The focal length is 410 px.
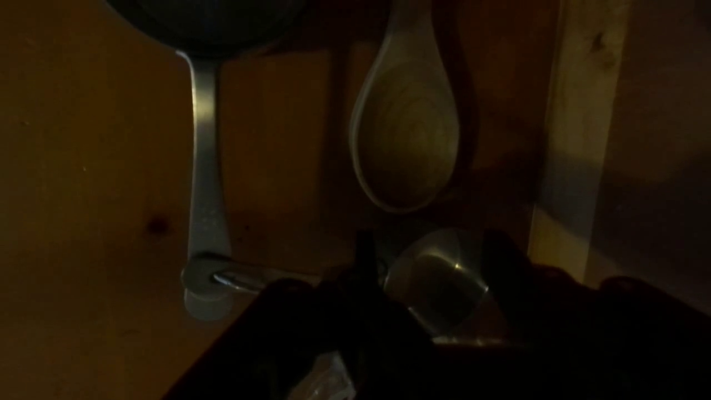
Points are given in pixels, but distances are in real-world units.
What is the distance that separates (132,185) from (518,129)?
0.196 metres

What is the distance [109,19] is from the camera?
0.561 feet

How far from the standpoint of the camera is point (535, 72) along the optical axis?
8.37 inches

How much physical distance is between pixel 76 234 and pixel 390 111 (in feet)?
0.518

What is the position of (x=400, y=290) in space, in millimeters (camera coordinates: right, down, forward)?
(21, 44, 204)

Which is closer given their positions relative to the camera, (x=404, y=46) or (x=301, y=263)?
(x=404, y=46)

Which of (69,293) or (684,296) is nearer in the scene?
(684,296)

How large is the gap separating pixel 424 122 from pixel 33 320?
0.212 m

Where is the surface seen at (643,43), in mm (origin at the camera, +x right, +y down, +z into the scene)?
(116, -65, 166)

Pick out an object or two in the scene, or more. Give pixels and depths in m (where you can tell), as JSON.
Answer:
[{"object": "metal ring", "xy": [239, 283]}, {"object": "larger measuring cup", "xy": [161, 34], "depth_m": 0.128}, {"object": "small metal cup", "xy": [439, 272], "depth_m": 0.213}, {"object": "wooden spoon", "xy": [408, 133], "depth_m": 0.202}]

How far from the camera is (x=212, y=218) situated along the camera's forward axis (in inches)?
5.82

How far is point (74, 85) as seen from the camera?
0.174 metres

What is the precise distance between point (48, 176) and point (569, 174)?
245 millimetres

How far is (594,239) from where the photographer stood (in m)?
0.193

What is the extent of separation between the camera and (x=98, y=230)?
19.1 centimetres

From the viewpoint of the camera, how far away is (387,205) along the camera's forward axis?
203mm

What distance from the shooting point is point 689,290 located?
0.505 feet
